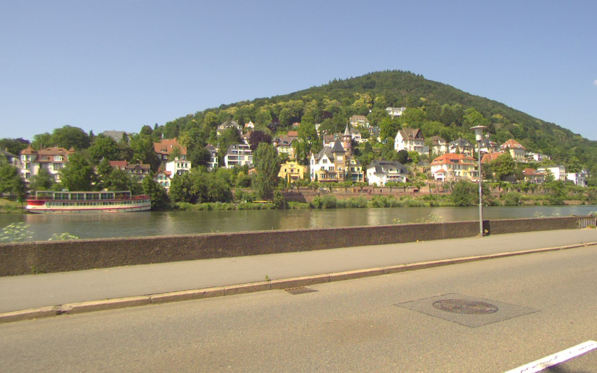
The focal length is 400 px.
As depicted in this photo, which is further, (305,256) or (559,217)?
(559,217)

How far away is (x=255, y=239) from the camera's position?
1030 cm

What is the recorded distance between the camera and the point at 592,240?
1364 cm

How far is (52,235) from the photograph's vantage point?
30.1ft

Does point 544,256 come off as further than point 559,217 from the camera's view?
No

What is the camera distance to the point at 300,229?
1101 centimetres

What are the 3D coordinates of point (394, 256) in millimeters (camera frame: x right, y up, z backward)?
(2307, -1618, -9575)

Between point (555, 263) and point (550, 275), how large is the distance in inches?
81.3

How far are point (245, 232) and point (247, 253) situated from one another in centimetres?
50

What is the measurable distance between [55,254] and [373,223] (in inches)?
334

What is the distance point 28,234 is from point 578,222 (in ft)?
72.9

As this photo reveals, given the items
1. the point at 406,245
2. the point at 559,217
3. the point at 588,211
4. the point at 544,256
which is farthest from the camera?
the point at 588,211

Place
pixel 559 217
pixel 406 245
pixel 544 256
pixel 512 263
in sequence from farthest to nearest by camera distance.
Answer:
pixel 559 217 > pixel 406 245 > pixel 544 256 > pixel 512 263

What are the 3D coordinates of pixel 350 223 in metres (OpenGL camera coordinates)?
(1.59, -1.08, -12.16)

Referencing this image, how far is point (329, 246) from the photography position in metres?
11.4

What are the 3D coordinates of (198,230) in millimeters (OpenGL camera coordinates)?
(-2479, -1048, -9876)

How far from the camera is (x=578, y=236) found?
1433cm

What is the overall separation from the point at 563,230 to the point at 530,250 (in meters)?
6.10

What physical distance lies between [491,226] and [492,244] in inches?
161

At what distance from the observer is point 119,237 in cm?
863

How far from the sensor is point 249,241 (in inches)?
403

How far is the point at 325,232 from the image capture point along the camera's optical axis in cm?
1147

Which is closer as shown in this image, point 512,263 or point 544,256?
point 512,263
